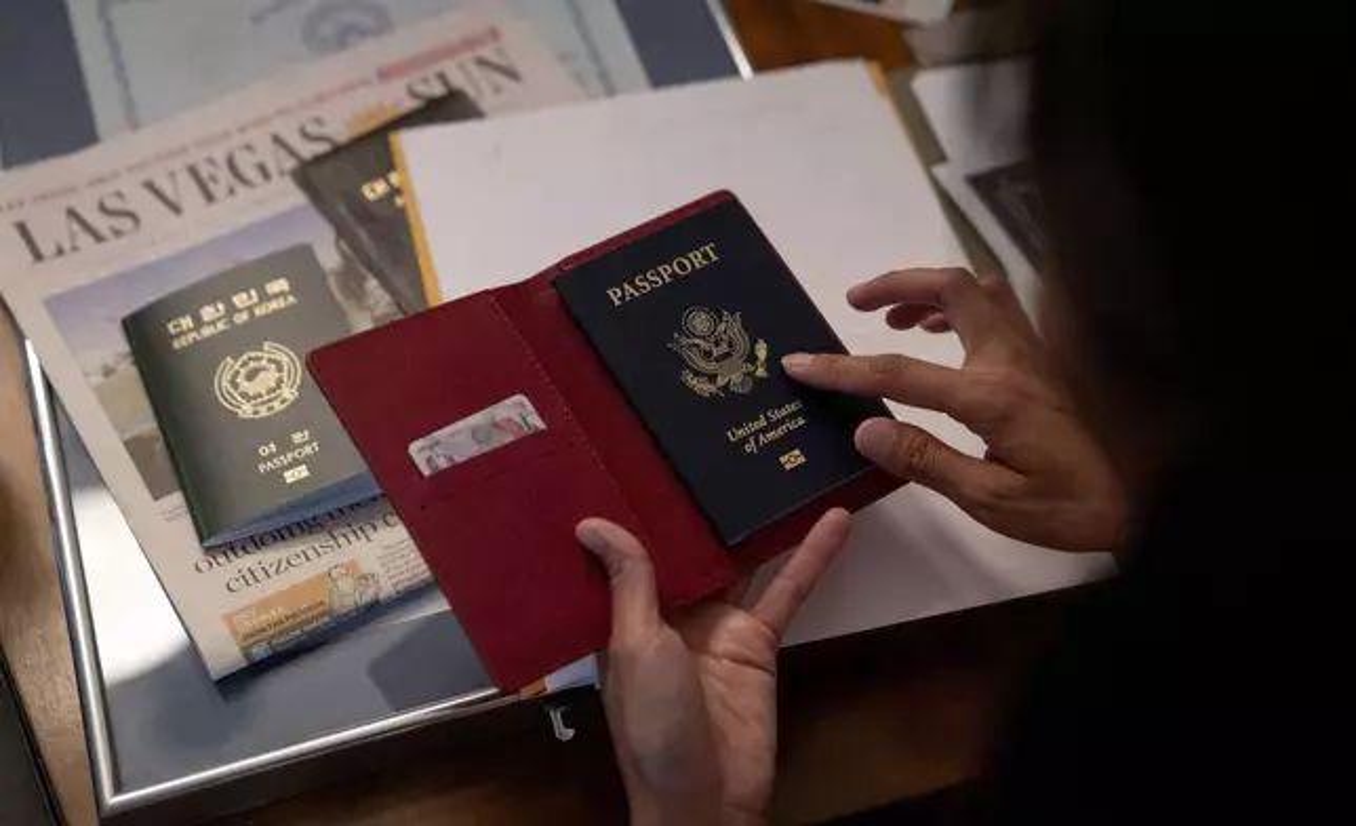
### how wide the red leather passport holder at pixel x=540, y=470 is?
Options: 17.4cm | 24.8cm
17.4cm

### how wide the white paper document at pixel x=818, y=228 is?
Options: 42.1cm | 20.5cm
20.5cm

### How long is the white paper document at pixel x=818, y=228 in reality?
Options: 303.7cm | 30.0cm | 64.9cm | 140.4cm
30.0cm

### How much distance separates the camera from the red leather passport holder at pixel x=540, y=470?
Options: 45.0cm | 76.5cm
76.5cm

